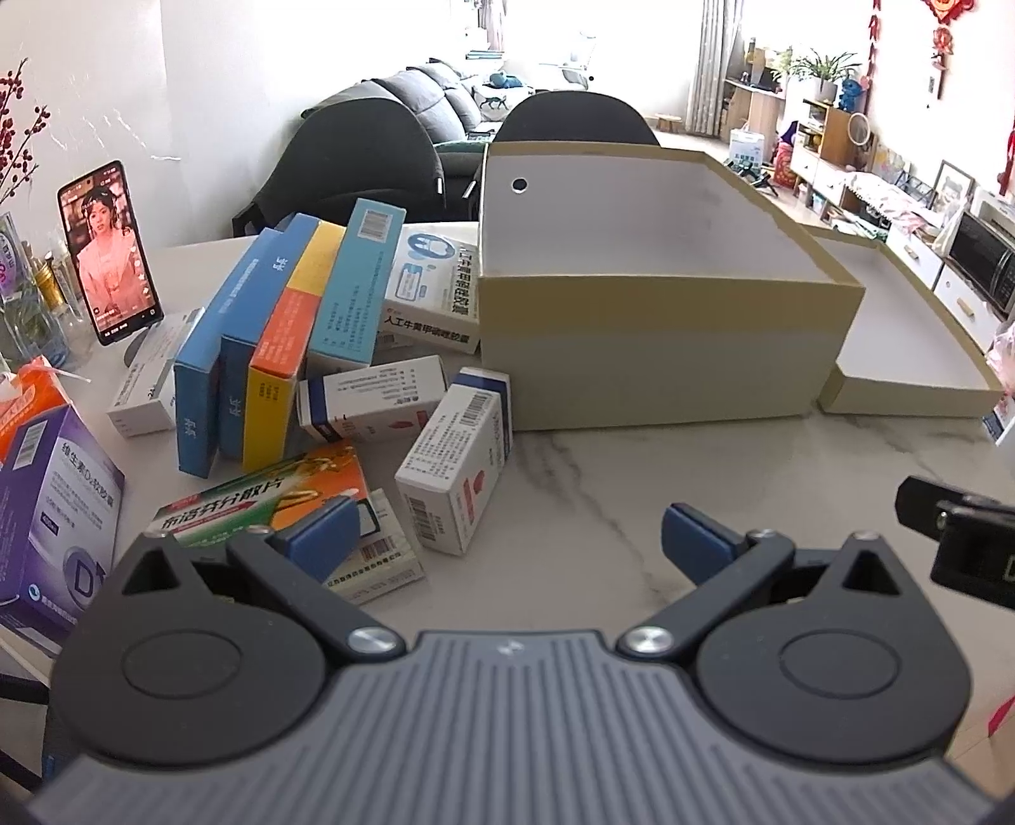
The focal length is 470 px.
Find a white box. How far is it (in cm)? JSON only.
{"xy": [445, 480], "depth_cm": 21.2}
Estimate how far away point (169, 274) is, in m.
0.510
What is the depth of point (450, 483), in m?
0.210
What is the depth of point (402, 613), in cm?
22.3
